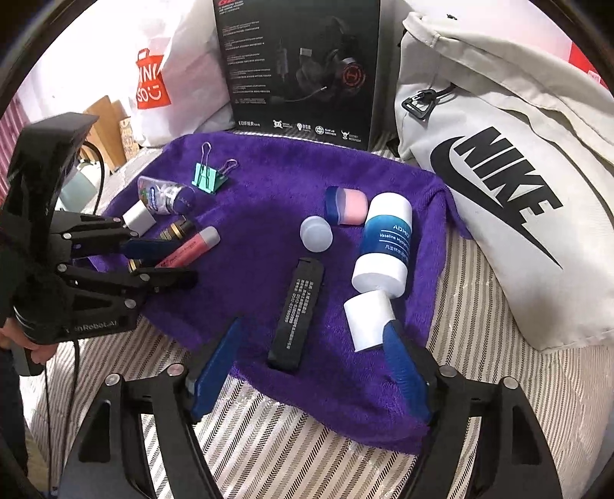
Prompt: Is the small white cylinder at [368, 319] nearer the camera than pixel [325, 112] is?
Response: yes

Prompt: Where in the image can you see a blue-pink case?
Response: [345, 205]

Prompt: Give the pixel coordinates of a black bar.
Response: [297, 315]

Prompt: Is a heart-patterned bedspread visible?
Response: no

